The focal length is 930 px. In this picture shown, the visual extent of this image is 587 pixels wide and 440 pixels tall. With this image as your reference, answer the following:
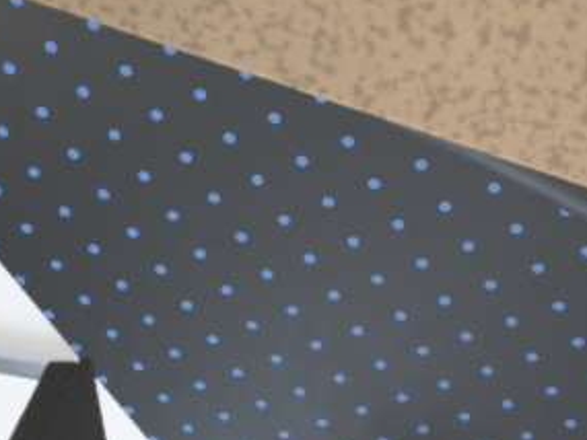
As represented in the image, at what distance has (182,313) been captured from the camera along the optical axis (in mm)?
245

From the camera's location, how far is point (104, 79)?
21.0 cm

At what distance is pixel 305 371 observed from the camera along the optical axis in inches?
9.77

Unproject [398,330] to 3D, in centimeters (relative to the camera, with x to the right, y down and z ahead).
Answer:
(2.6, 2.7, 23.5)

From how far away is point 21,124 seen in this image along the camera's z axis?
221 mm

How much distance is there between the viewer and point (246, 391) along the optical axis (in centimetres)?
25.6

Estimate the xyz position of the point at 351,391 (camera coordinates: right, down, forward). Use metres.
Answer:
(0.015, 0.045, 0.249)

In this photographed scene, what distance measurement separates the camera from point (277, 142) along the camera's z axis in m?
0.211

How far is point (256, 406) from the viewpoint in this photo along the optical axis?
0.258 meters

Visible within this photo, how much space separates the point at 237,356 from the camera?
250 mm

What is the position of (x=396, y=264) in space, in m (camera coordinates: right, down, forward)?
(0.025, 0.011, 0.224)

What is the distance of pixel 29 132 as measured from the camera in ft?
0.729
